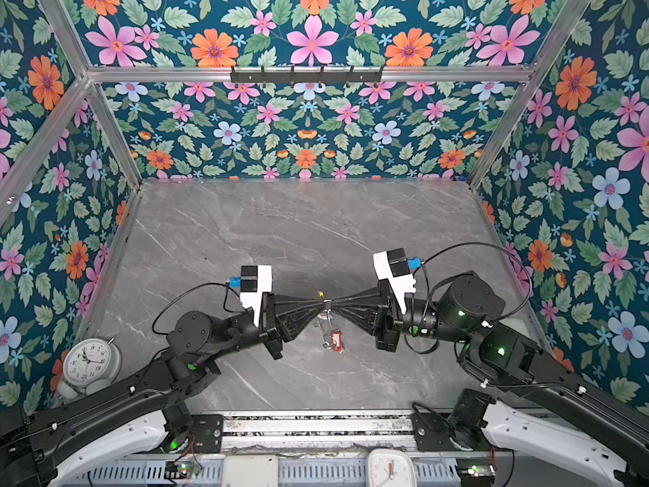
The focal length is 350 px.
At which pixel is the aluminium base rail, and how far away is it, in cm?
(249, 433), 76.9 cm
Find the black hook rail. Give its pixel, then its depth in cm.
(322, 76), 93.3 cm
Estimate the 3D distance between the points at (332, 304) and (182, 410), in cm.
36.9
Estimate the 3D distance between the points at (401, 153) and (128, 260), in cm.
92.8
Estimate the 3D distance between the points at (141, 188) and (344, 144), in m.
0.719
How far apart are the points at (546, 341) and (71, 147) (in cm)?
134.6
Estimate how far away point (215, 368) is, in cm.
57.6
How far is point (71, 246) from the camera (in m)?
0.929
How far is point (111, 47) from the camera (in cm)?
90.5
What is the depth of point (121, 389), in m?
0.504
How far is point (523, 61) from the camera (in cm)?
94.2
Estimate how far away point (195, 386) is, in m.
0.552
